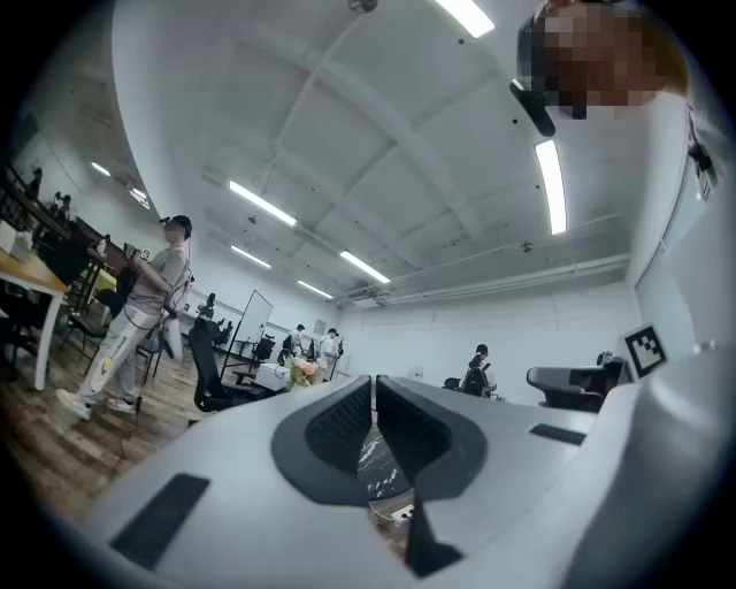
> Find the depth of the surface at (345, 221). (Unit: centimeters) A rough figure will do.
347 cm
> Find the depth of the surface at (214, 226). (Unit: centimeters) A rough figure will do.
380 cm
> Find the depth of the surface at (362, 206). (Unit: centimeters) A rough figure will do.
309 cm
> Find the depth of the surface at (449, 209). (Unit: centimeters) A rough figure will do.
278 cm
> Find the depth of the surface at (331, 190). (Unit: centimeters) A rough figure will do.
279 cm
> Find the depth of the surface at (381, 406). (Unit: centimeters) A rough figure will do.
10 cm
